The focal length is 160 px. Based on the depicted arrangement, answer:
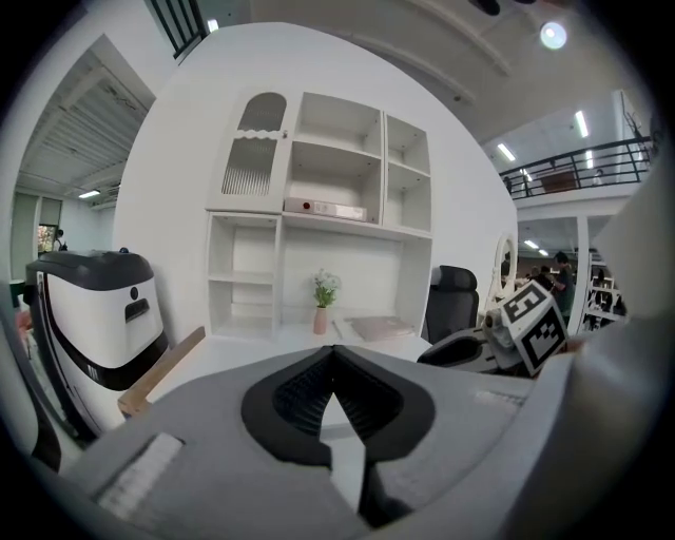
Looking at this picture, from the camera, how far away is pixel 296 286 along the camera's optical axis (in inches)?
33.32

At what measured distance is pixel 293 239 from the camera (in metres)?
0.82

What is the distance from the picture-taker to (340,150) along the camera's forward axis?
602mm

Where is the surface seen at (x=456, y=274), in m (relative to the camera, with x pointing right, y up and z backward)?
(0.841, -0.053, -0.982)

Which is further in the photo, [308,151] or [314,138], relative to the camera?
[314,138]

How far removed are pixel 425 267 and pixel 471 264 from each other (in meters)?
0.82

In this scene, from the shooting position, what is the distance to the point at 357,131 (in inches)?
31.54

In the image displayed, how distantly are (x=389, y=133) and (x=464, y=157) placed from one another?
0.99m

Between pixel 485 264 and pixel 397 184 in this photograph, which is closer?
pixel 397 184

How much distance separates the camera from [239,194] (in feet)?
1.66

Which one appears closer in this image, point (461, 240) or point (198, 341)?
point (198, 341)

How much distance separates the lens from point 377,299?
0.96m

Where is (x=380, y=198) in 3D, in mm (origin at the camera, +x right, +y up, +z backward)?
(184, 300, -651)

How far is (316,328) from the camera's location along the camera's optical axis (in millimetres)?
737

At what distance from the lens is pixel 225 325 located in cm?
63.3

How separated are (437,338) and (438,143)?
152.5cm

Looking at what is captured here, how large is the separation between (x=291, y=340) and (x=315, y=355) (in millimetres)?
638
